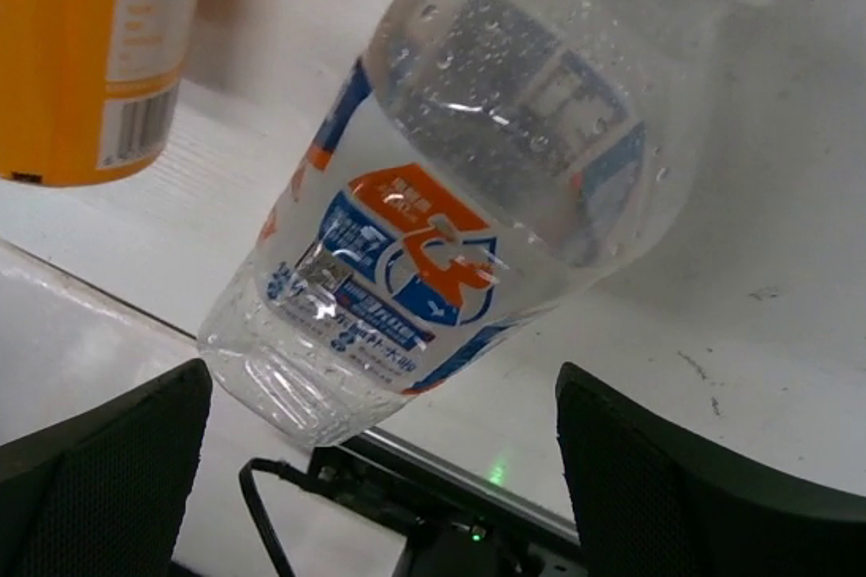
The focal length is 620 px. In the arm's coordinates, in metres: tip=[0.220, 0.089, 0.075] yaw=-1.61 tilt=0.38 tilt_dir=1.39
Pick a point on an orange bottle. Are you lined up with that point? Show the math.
Orange bottle: at (46, 24)
Going straight down, the gripper lands at: (386, 365)
Offset right in the image ~ -0.072 m
Offset up in the image ~ 0.069 m
Image right, in the arm's axes = (cos(yaw), sin(yaw)) = (cos(-1.61), sin(-1.61)) = (-0.039, -0.999)
Image up, in the arm's axes = (-sin(yaw), cos(yaw)) = (0.999, -0.039)
Move = offset right * image right + offset up * image up = -0.072 * (-0.039, -0.999) + 0.069 * (0.999, -0.039) = (0.072, 0.069) m
Goal = tip + move = (0.220, 0.089) + (0.072, 0.069) = (0.292, 0.158) m
Length of the move = sqrt(0.072**2 + 0.069**2) = 0.100 m
Lined up (within 0.02 m)? 0.100 >= 0.02, so no
